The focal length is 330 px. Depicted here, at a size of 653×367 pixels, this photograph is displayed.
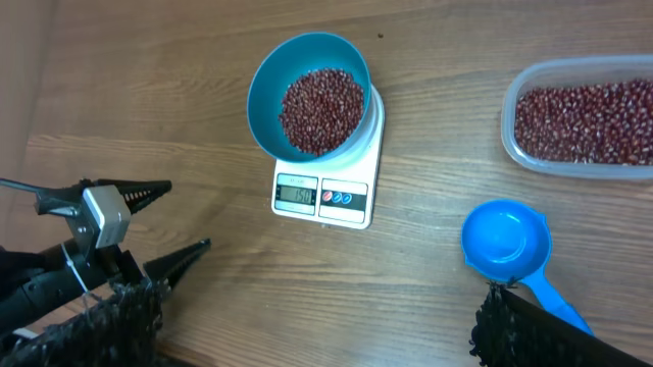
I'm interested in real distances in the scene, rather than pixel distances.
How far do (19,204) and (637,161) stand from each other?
1.12 m

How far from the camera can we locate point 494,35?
0.43 m

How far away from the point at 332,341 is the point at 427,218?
21.3 centimetres

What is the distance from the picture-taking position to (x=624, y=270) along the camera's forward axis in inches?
13.71

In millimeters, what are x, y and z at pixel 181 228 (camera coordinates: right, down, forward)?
(-252, 83, 582)

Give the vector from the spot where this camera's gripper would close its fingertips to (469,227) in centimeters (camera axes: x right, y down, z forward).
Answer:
(16.4, 1.7, 27.6)

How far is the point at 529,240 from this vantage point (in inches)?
13.82

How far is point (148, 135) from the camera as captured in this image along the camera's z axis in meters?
0.65

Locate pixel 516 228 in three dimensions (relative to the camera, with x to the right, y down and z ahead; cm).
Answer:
(21.0, 5.1, 35.9)

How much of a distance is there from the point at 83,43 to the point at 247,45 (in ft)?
1.58

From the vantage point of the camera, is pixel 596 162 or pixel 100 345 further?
pixel 596 162

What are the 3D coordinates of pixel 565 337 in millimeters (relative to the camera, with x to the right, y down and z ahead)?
(48, 31, 65)

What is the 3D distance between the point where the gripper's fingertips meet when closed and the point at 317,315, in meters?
0.41

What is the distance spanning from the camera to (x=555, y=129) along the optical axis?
0.36 metres

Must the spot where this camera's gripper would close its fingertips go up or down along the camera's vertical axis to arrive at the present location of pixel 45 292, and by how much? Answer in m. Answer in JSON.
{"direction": "down", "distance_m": 0.066}

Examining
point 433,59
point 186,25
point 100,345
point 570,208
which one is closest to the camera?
point 100,345

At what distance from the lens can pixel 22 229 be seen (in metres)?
0.76

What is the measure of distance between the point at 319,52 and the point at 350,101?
7.8 centimetres

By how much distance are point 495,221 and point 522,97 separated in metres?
0.15

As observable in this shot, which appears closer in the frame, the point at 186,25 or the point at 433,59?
the point at 433,59

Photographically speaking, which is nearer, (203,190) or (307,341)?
(307,341)

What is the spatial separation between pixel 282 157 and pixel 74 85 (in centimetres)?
66.0

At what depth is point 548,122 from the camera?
0.37m

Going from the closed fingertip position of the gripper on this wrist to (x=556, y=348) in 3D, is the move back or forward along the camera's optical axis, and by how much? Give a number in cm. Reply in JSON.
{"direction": "back", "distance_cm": 2.8}

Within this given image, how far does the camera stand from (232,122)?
1.878 feet

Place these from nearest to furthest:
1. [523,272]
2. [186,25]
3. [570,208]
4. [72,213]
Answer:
[72,213], [523,272], [570,208], [186,25]

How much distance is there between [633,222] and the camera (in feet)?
1.15
